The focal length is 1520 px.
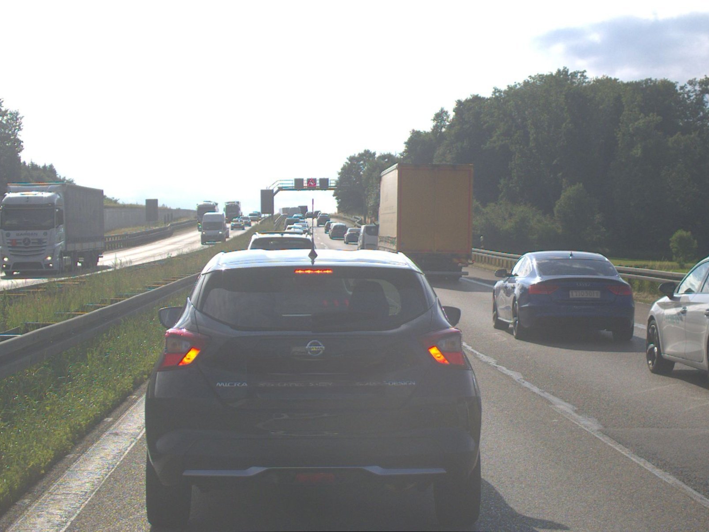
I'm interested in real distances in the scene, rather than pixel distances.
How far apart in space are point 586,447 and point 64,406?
13.5ft

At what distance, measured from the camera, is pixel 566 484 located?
9.58 meters

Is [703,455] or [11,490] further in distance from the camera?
[703,455]

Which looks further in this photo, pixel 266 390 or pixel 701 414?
pixel 701 414

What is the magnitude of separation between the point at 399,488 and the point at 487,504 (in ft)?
4.98

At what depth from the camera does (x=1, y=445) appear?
31.0 ft

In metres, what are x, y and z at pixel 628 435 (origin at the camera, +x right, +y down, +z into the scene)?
(2.14, 1.32, 11.89)

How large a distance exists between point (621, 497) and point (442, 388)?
6.72ft

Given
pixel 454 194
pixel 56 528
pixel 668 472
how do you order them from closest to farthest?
pixel 56 528 → pixel 668 472 → pixel 454 194

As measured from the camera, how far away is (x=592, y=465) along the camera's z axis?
34.2 feet

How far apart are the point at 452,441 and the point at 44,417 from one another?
4.45 meters

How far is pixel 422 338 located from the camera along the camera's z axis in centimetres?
749

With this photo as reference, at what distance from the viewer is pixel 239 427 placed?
7.57 meters

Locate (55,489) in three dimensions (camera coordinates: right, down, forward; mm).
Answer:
(-1840, 1362, 9339)

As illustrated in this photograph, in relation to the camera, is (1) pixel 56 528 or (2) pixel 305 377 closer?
(2) pixel 305 377

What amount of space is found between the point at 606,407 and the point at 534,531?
6128mm

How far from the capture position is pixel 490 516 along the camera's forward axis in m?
8.43

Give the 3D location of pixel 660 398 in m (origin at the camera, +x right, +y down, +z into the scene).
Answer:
(3.05, 1.32, 15.15)

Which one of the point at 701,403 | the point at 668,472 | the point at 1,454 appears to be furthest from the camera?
the point at 701,403

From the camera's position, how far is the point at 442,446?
7.38m

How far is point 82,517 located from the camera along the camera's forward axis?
839 centimetres

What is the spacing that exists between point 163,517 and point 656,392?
29.7ft

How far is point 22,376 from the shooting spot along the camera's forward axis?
12.1m
